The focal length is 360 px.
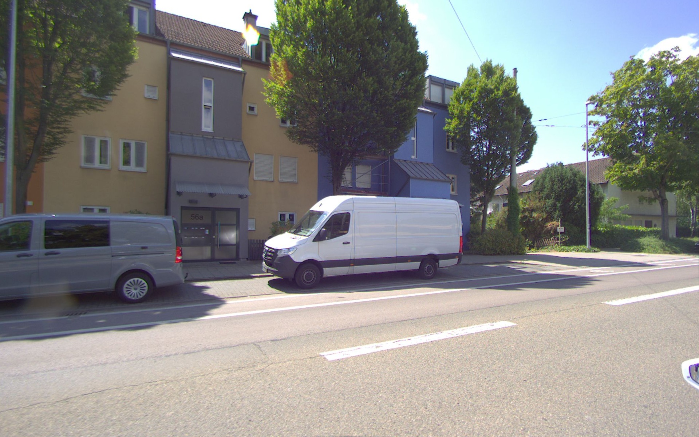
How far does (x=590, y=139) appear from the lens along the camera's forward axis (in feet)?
101

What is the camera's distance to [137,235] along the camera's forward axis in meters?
8.06

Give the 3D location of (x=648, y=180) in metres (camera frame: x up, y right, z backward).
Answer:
(3.04, 22.83, -27.61)

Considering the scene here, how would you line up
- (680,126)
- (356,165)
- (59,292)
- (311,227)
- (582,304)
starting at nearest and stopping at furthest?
(582,304) → (59,292) → (311,227) → (356,165) → (680,126)

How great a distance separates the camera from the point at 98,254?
7.63 meters

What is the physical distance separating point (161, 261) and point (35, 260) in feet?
7.24

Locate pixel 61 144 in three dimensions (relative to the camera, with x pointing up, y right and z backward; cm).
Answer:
(285, -1118, -1380)

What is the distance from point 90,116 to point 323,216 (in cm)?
1105

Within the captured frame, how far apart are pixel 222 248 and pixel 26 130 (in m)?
8.20

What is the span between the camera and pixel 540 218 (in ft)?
94.8

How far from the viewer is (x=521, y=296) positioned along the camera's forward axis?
7.49 metres

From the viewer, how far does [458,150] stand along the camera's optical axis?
79.4ft

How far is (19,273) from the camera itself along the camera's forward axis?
23.1ft

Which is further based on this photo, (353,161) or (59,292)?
(353,161)

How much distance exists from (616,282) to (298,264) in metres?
8.51

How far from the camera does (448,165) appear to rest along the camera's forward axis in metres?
23.7

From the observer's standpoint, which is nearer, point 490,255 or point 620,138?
point 490,255

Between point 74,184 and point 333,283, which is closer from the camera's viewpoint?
point 333,283

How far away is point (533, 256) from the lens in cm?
1860

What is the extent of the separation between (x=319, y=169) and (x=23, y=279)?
44.3ft

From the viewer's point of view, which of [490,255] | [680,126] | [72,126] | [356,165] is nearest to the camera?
[72,126]

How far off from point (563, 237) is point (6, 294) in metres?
30.6

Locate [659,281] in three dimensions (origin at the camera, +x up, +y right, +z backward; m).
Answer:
(-1.55, 8.21, -9.57)
